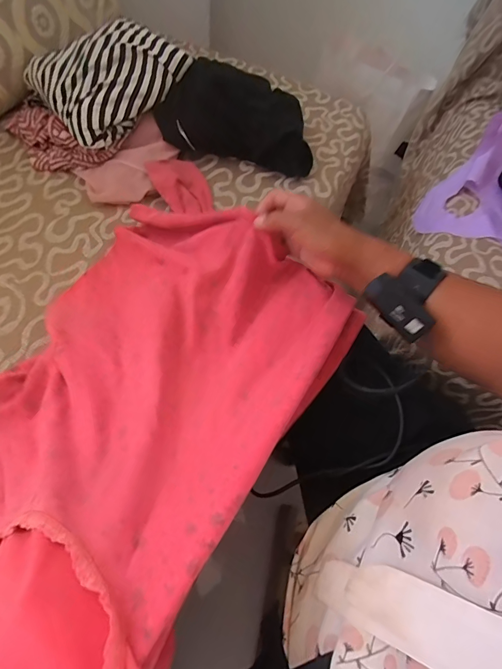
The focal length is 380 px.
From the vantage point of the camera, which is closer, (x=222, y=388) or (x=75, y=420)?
(x=75, y=420)

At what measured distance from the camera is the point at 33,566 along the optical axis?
0.766ft

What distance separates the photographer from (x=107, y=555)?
25.1 centimetres

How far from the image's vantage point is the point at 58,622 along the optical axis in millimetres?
215

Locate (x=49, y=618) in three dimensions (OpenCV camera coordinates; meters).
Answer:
(-0.114, 0.162, 0.215)

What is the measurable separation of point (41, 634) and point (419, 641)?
21.2 cm

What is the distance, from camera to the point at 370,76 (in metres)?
0.850

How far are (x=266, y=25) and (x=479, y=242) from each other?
1.005 meters

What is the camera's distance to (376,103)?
90.1 cm

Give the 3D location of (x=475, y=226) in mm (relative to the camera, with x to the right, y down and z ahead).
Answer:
(377, -181, 635)

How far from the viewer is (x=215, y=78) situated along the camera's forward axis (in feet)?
1.803

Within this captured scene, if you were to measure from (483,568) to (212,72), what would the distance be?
25.73 inches

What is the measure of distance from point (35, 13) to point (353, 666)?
2.970 ft

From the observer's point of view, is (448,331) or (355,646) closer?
(355,646)

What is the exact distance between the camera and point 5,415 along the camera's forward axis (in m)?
0.365

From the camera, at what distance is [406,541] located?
10.35 inches

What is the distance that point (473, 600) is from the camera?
20.9cm

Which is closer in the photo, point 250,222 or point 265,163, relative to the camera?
point 250,222

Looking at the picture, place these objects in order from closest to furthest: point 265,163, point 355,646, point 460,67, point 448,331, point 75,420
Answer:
point 355,646
point 75,420
point 448,331
point 265,163
point 460,67

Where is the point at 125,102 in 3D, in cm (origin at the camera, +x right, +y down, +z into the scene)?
(-17.7, -32.8, 53.5)

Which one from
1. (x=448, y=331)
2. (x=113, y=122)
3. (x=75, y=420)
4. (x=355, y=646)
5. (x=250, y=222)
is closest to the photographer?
(x=355, y=646)

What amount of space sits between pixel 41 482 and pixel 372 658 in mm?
259

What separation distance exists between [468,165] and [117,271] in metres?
0.622
